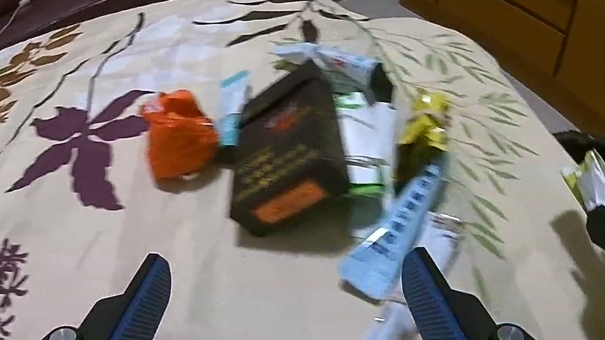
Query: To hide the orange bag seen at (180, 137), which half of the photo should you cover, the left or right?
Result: left
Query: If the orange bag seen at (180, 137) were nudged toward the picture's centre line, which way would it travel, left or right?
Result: right
